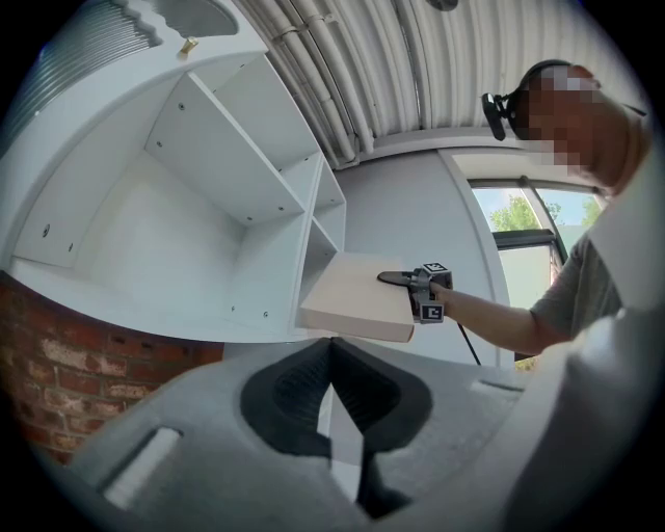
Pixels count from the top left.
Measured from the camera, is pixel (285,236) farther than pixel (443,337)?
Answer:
No
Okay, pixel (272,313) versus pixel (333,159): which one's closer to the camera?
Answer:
Pixel (272,313)
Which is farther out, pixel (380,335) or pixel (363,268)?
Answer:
Pixel (363,268)
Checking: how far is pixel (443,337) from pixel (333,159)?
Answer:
140.2 centimetres
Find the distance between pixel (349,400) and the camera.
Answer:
8.2 centimetres
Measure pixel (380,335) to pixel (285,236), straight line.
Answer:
32.5 centimetres
